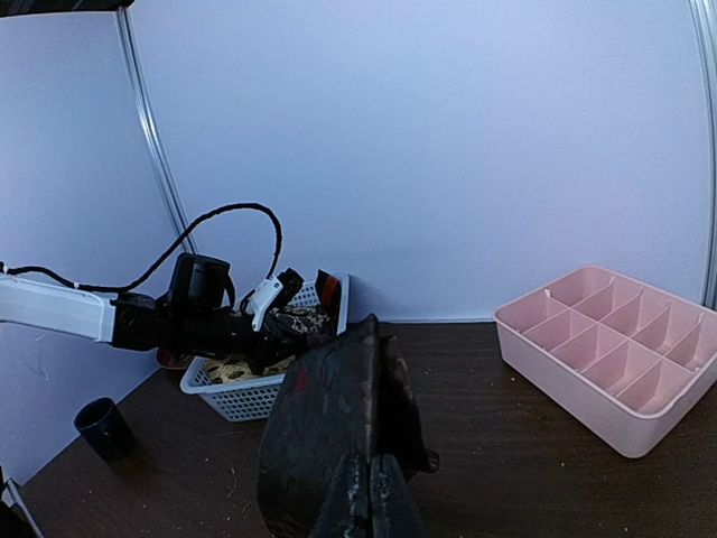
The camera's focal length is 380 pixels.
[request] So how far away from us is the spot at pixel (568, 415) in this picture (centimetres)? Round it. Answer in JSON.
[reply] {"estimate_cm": 41}
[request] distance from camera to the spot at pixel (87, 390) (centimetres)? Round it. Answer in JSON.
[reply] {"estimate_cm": 68}
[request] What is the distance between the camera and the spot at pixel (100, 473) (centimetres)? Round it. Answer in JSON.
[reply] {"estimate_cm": 48}
